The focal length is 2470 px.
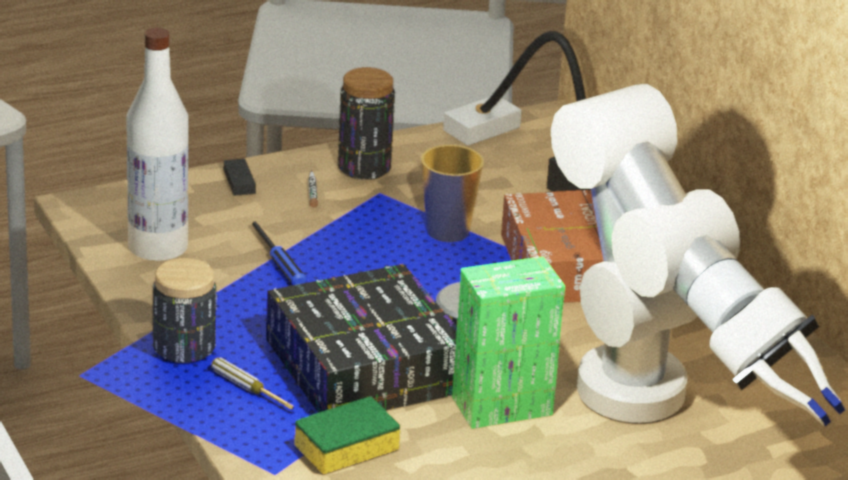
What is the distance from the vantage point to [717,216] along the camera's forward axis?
9.038ft

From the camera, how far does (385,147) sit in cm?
330.9

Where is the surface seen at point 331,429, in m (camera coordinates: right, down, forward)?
(-0.104, 0.212, 2.769)

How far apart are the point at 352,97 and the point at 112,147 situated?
61.55 inches

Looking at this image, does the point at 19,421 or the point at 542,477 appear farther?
the point at 19,421

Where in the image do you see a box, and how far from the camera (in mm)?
(363, 339), 2862 mm

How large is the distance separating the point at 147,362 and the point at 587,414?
0.524 m

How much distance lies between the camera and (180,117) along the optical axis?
9.987 ft

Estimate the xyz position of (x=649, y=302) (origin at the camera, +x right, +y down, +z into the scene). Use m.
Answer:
(0.255, 0.071, 2.796)

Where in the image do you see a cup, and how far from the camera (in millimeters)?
(450, 190), 3148 millimeters

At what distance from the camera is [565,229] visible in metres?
3.121

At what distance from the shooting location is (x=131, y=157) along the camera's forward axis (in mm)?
3065

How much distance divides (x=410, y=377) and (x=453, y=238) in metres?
0.379

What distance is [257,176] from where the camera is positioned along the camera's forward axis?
3321mm

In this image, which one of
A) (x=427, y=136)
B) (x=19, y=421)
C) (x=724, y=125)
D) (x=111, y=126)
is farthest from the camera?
(x=111, y=126)

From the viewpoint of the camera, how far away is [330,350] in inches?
111.77

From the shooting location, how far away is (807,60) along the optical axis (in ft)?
9.712

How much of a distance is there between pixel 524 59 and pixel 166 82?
519mm
